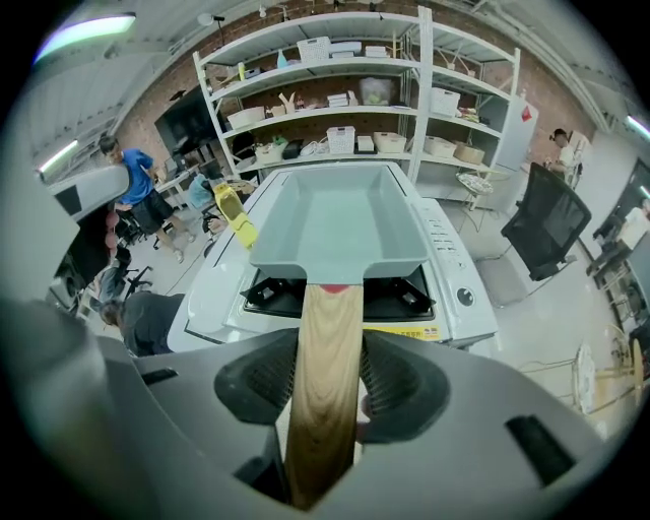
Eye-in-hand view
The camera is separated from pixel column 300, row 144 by 4.8 ft.
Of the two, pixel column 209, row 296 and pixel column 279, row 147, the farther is pixel column 279, row 147.
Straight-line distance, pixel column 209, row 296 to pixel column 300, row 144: 5.8 ft.
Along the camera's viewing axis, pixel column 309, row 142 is 6.0 ft out.
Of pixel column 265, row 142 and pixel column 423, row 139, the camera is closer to pixel column 423, row 139.
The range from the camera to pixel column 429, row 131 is 4.6 ft.
